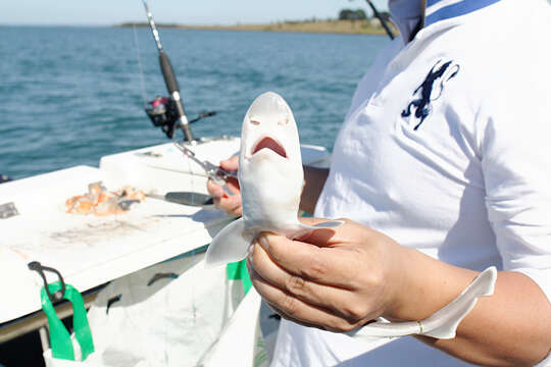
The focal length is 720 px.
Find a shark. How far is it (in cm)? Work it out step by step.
Position in the image: (281, 214)
Opposite edges: (240, 155), (452, 336)
Apparent span = √((452 - 240)² + (336 - 155)²) = 279 px
Physical span ≈ 18.4 cm
Depth = focal length · physical span / apparent span = 720 · 18.4 / 279 = 47.5 cm
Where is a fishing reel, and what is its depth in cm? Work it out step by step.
Position in the image: (168, 115)
Opposite edges: (145, 110), (213, 115)
Apparent span = √((213 - 145)² + (115 - 110)²) = 68 px
Physical span ≈ 11.7 cm
Depth = focal length · physical span / apparent span = 720 · 11.7 / 68 = 123.9 cm
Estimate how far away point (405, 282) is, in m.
0.483
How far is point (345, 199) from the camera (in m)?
0.639
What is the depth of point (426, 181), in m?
0.572
